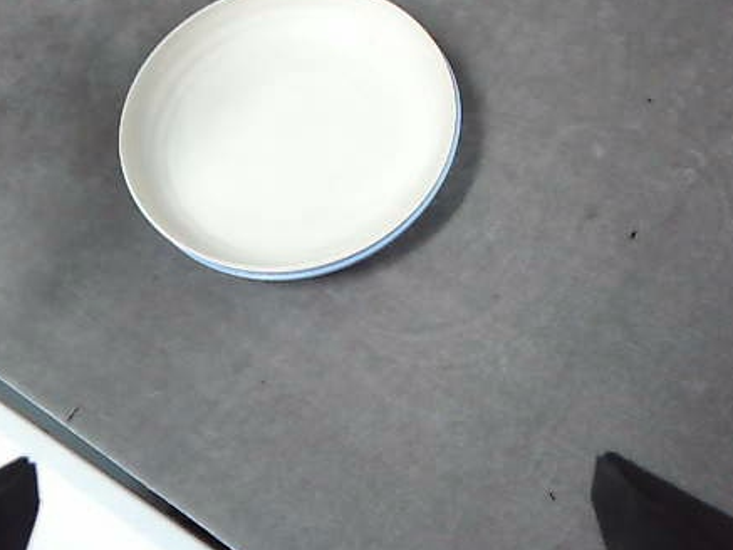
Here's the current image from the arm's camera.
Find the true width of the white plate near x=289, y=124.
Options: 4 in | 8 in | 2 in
8 in
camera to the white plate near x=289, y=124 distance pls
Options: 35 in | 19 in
19 in
